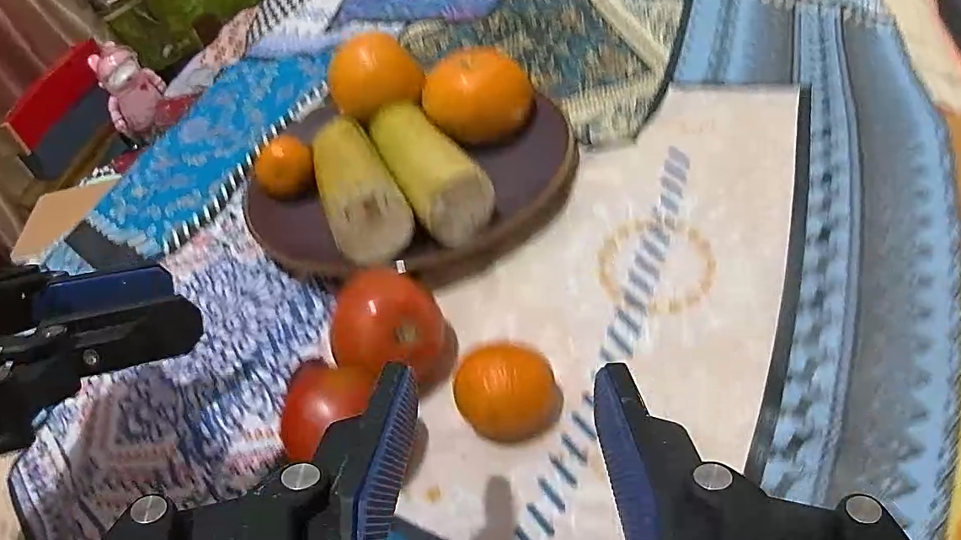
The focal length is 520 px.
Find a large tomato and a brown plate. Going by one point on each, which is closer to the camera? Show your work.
Large tomato: at (387, 319), depth ≈ 19.7 cm
Brown plate: at (532, 167), depth ≈ 27.8 cm
Depths: 19.7 < 27.8
Answer: large tomato
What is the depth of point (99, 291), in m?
0.148
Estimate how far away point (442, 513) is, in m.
0.175
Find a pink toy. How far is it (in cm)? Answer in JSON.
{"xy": [135, 91], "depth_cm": 82.6}
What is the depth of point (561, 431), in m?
0.190
